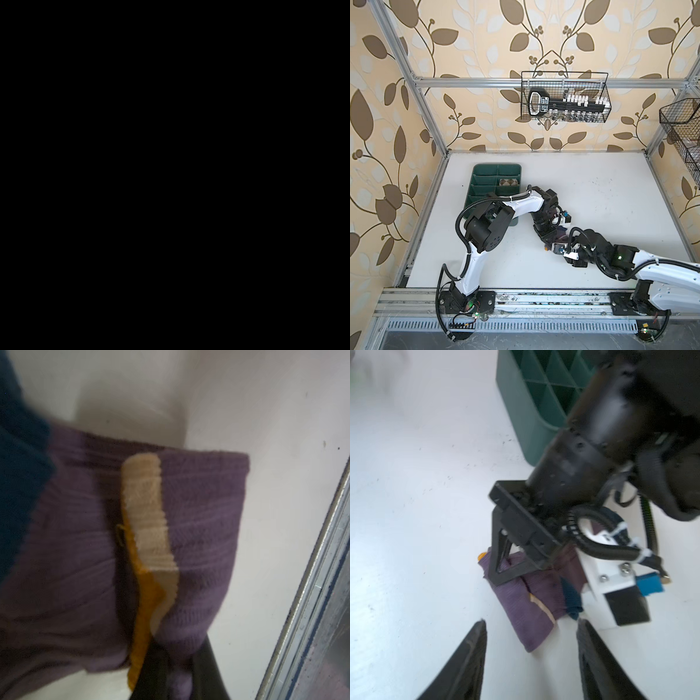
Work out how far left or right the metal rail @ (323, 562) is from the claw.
Right: 5.7 in.
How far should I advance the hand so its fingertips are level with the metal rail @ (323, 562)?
4.0 in.
